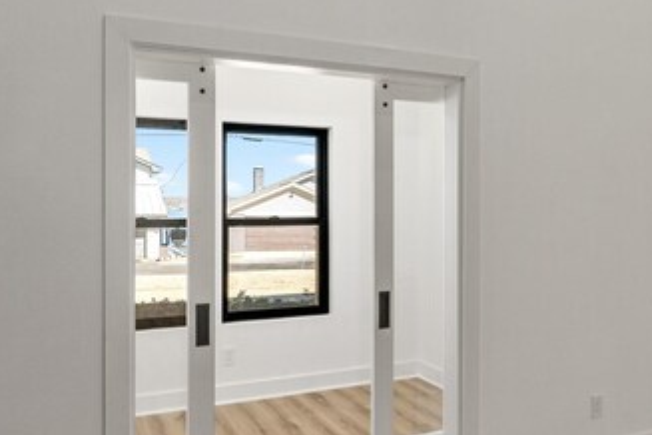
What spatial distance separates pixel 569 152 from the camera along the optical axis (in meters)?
3.21

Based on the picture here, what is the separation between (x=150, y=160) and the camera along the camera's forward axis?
2.54 metres

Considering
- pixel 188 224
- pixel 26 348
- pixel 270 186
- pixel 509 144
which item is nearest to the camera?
pixel 26 348

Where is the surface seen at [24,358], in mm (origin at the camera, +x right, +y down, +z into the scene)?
(-1090, 505, 2176)

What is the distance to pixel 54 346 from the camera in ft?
7.28

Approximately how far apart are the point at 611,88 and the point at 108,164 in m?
2.72

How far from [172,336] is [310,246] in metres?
2.34

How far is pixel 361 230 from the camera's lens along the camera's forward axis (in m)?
4.84

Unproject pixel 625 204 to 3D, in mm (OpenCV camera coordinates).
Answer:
(1709, -79, 3394)

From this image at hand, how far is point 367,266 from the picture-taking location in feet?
16.1

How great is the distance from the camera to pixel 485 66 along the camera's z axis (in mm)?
2978

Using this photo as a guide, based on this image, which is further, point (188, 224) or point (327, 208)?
point (327, 208)

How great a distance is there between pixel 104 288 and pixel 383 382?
1.46 meters

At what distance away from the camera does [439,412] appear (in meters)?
3.13

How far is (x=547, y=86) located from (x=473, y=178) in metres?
0.70

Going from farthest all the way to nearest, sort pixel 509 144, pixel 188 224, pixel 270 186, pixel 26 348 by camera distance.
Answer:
pixel 270 186 > pixel 509 144 > pixel 188 224 > pixel 26 348

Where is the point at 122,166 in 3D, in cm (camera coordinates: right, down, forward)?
(-79, -20, 230)

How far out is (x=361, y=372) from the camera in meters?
4.93

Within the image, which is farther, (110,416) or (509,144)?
(509,144)

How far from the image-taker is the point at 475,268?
117 inches

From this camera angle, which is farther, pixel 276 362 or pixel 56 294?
pixel 276 362

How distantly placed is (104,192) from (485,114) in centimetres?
185

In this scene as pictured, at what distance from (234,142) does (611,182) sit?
2607 millimetres
